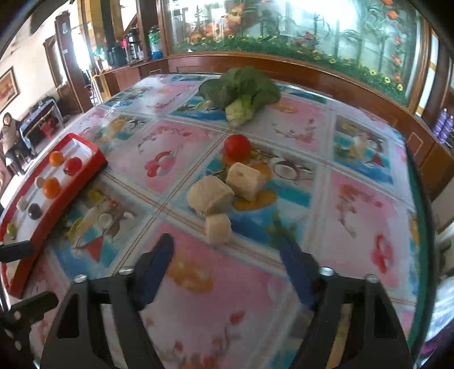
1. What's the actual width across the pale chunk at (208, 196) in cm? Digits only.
3.4
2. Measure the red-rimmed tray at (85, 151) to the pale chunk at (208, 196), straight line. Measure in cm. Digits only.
27.3
